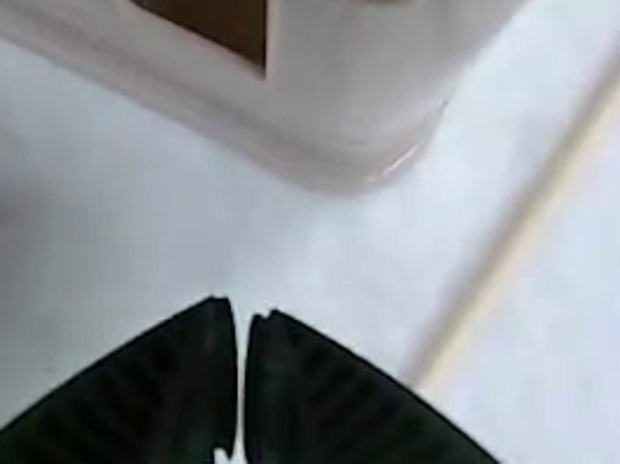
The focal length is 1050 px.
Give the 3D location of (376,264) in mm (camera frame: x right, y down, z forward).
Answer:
(13, 6, 203)

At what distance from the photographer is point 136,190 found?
0.203m

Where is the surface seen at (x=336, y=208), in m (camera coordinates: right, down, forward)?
(0.005, -0.005, 0.204)

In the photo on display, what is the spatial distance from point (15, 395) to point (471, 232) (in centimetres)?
9.2

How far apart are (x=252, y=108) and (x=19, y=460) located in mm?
86

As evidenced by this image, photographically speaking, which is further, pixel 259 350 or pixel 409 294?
pixel 409 294

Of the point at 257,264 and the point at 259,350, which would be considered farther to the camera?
the point at 257,264

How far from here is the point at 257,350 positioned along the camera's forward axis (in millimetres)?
132

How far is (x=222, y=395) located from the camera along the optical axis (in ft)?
0.424

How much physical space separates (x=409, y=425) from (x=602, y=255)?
103mm

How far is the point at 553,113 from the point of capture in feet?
0.680

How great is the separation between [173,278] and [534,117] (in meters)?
0.077

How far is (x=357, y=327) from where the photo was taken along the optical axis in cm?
20.2

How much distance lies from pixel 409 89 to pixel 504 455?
0.092m

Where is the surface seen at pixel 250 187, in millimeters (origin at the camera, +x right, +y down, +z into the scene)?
(-12, -9, 204)

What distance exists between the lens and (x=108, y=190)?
0.203 meters

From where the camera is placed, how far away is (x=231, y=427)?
0.437ft

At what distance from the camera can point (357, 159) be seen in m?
0.192

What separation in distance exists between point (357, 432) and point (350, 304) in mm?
90

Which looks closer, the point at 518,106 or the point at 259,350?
the point at 259,350

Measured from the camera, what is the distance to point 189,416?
0.385 feet
